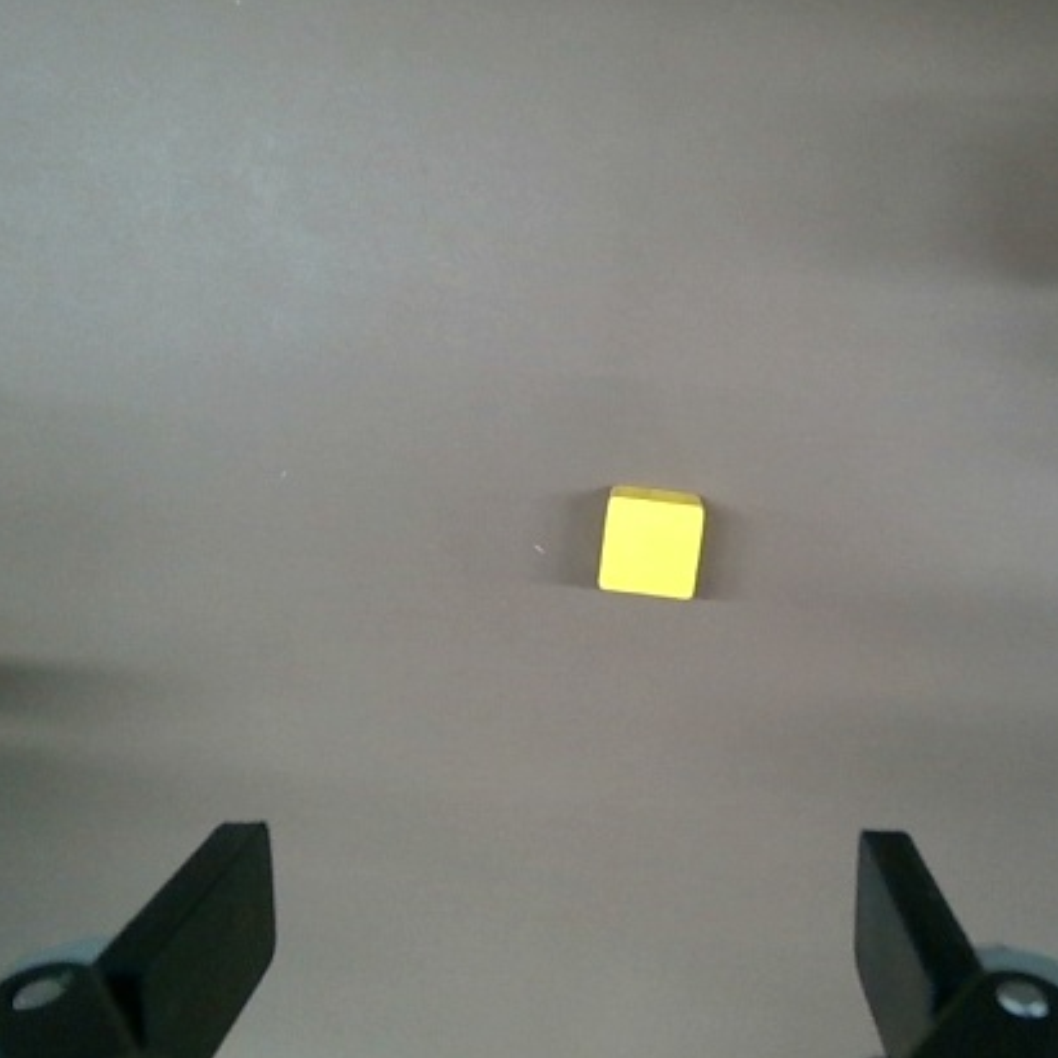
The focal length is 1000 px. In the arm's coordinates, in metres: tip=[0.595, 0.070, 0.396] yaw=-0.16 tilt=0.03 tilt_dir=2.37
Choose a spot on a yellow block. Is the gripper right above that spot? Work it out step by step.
Yellow block: pixel (652, 526)
Spot straight below the gripper: (629, 543)
Offset right in the image ≈ 0.012 m
Offset up in the image ≈ 0.009 m
Image right, in the arm's axes = (cos(yaw), sin(yaw)) = (cos(-0.16), sin(-0.16)) = (0.987, -0.159)
Image up, in the arm's axes = (-sin(yaw), cos(yaw)) = (0.159, 0.987)
Move = offset right × image right + offset up × image up = 0.012 × (0.987, -0.159) + 0.009 × (0.159, 0.987) = (0.013, 0.007) m
New position = tip + move = (0.595, 0.070) + (0.013, 0.007) = (0.608, 0.077) m
Length of the move = √(0.013² + 0.007²) = 0.015 m
Lined up (within 0.02 m)? 0.015 < 0.02, so yes
